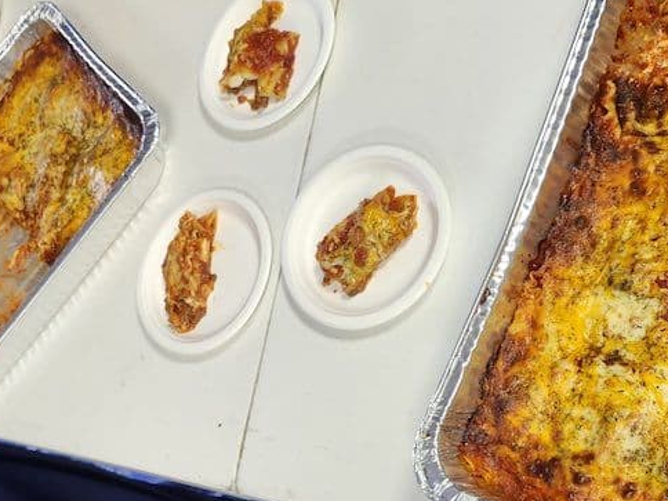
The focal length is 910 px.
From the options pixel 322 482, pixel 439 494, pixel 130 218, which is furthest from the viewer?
pixel 130 218

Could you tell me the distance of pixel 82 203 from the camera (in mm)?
1794

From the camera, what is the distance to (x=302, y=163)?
1.67 meters

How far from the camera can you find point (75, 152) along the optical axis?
1843mm

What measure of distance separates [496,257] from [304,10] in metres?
0.73

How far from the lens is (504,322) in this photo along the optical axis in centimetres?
129

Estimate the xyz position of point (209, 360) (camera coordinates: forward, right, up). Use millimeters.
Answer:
(1648, -227, -201)

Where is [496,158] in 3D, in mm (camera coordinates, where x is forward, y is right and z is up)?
(1479, 259, 147)

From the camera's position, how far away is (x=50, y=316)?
1.84 metres

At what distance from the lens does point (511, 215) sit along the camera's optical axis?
1271 mm

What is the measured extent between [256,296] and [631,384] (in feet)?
2.16

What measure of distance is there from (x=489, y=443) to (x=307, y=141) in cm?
67

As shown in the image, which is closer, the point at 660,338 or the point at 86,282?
the point at 660,338

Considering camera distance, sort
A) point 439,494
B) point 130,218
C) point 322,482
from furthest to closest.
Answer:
point 130,218
point 322,482
point 439,494

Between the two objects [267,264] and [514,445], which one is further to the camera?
[267,264]

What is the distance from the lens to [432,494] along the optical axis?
1.21 metres

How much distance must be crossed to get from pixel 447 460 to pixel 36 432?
0.93 meters

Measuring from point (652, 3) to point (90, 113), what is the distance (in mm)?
1082

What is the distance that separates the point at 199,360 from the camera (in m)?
1.66

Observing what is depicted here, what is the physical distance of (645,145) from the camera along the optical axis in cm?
132

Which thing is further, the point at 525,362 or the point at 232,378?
the point at 232,378

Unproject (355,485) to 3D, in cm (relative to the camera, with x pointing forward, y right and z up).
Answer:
(143, 3, -37)

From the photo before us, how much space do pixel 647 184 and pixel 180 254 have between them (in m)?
0.85
